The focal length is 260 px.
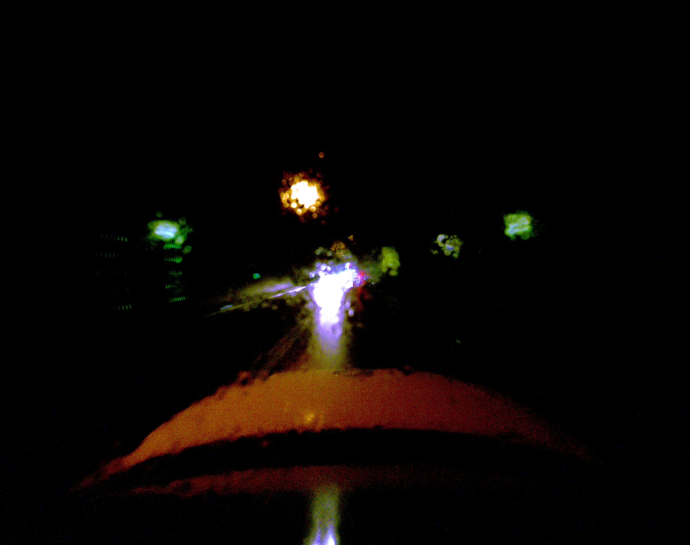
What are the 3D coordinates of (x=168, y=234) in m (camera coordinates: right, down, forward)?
(-6.26, -1.25, 8.93)

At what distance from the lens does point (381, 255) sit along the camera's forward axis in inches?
1311

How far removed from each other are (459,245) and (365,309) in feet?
69.0

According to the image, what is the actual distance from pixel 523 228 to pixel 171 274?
12644mm

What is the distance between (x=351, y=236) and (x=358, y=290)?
702 centimetres

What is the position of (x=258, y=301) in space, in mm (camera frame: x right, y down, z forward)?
(-4912, 1647, 13904)

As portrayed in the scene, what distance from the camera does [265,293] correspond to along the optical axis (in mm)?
18804

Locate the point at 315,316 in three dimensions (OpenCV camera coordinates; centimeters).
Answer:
(-123, 159, 927)

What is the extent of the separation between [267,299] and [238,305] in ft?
10.3

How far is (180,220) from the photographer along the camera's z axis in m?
10.0

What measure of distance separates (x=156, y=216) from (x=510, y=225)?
12.1 meters

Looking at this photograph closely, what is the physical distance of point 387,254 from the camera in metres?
33.2

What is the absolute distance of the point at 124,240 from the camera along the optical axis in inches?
312

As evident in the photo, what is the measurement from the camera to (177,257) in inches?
367

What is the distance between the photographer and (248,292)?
16233 mm

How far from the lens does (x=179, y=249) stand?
9692 millimetres

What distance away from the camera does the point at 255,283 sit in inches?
695
